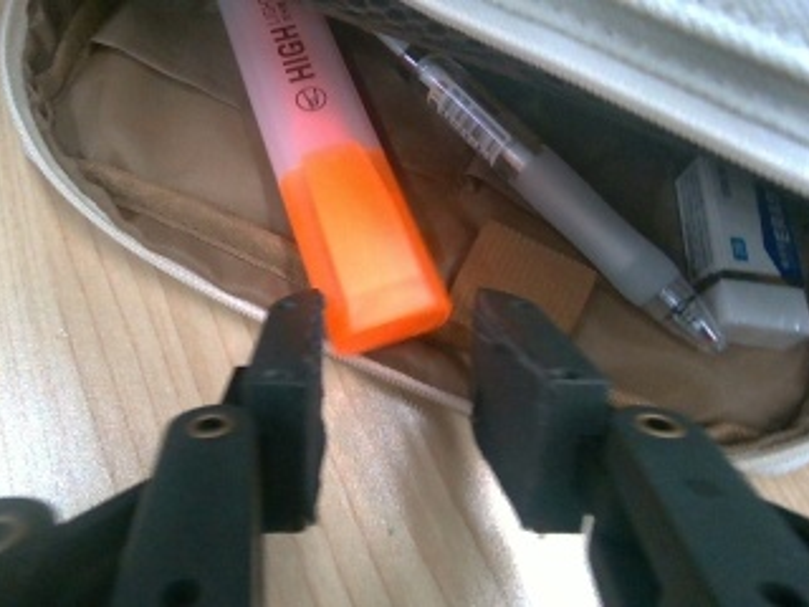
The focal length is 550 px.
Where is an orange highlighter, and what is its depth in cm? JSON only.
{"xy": [347, 190], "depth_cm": 10.7}
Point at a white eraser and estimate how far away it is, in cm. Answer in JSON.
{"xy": [744, 254], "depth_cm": 11.1}
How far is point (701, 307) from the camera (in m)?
0.11
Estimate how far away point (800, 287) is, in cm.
10.9
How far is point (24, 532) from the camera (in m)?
0.05
